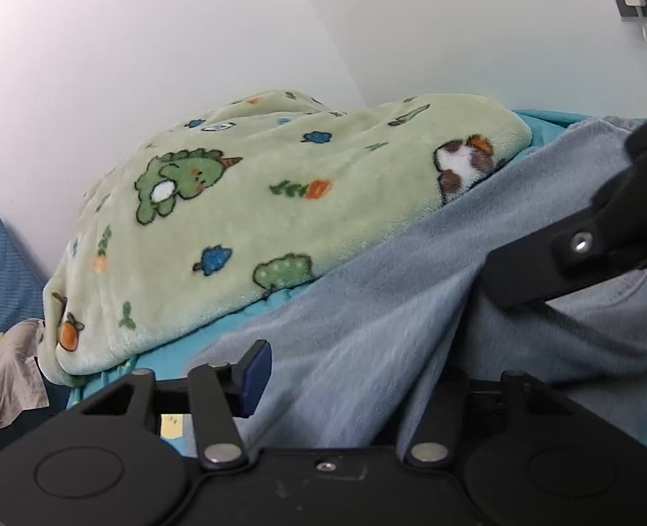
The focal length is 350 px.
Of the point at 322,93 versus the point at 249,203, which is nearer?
the point at 249,203

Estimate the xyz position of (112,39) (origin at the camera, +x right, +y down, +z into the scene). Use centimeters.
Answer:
(-62.8, -66.7, 74.7)

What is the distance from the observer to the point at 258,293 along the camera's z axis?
16.19 inches

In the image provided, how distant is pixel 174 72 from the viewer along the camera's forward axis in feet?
2.82

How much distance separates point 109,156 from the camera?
2.847 feet

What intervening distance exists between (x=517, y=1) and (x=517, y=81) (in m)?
0.17

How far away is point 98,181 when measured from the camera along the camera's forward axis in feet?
2.64

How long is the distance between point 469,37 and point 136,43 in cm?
89.9

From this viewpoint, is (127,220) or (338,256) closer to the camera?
(338,256)

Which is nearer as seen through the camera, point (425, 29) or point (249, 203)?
point (249, 203)

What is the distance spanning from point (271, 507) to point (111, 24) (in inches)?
47.14

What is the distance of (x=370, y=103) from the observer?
3.540 feet

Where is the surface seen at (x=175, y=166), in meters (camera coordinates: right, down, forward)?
(-0.252, -0.164, 0.546)

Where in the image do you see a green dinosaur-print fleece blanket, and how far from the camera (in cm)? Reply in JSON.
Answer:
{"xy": [271, 222], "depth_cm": 44.7}

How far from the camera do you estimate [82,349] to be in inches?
17.36

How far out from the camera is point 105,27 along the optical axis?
28.41 inches

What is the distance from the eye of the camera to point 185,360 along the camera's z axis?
1.291 feet

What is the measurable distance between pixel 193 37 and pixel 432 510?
3.761 ft
